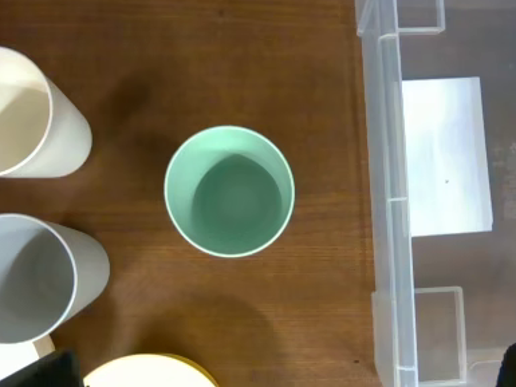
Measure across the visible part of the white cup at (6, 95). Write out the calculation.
Real size ≈ 8.6 cm
Edge pixels: (6, 48), (6, 176)
Size in the image = 176 − 48 = 128 px
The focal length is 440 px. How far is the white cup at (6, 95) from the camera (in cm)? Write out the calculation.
Distance from the camera = focal length × real size ÷ size in the image = 440 × 8.6 ÷ 128 = 29.6 cm
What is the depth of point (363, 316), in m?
0.34
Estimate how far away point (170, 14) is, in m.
0.35
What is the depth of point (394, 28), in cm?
21.4
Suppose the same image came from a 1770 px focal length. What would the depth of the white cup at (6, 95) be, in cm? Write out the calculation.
Distance from the camera = focal length × real size ÷ size in the image = 1770 × 8.6 ÷ 128 = 118.9 cm
